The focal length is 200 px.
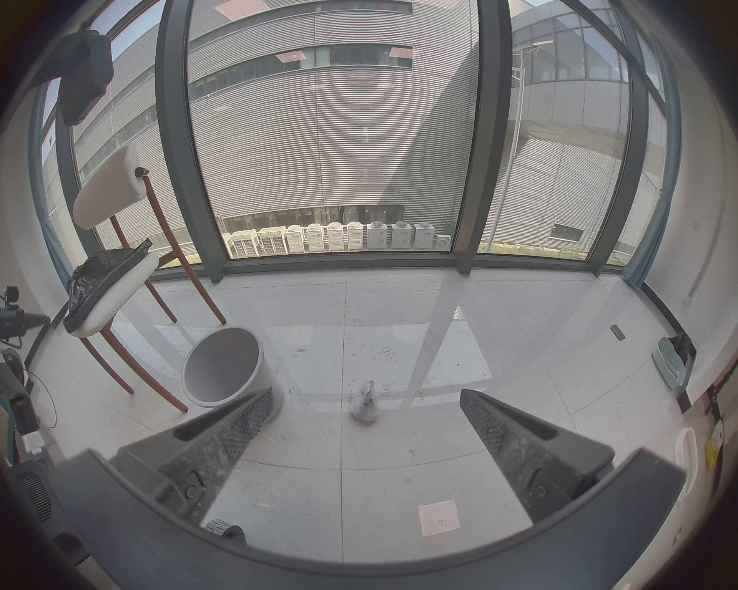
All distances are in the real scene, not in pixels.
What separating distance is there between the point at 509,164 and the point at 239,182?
4.738 ft

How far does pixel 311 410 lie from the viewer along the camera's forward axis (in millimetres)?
523

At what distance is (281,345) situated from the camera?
0.691 m

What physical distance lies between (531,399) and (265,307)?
1.118 meters

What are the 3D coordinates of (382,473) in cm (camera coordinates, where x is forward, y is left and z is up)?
(39.9, -3.8, -45.1)

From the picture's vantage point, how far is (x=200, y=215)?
0.793 m

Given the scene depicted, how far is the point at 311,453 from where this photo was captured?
0.430m

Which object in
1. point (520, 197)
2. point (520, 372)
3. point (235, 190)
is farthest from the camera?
point (520, 197)

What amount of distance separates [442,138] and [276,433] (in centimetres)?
133.8

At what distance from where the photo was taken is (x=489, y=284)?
1036 mm

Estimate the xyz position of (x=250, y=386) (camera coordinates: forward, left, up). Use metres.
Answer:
(0.361, 0.248, -0.191)

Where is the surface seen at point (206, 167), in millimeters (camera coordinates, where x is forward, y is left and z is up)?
(691, 778, 624)

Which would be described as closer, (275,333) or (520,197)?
(275,333)

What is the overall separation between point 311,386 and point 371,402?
19.8 cm

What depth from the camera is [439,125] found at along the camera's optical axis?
72.6cm

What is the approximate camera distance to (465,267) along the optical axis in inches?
41.02

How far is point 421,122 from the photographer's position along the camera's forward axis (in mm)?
718

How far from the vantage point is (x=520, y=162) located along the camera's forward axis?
2.765ft

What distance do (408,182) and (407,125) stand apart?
27.4cm

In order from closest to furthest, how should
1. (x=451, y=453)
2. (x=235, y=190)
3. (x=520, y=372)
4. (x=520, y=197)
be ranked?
(x=451, y=453) < (x=520, y=372) < (x=235, y=190) < (x=520, y=197)

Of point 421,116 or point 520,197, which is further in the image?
point 520,197

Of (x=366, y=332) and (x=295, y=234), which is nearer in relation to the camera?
(x=366, y=332)

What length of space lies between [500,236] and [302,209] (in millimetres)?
1241
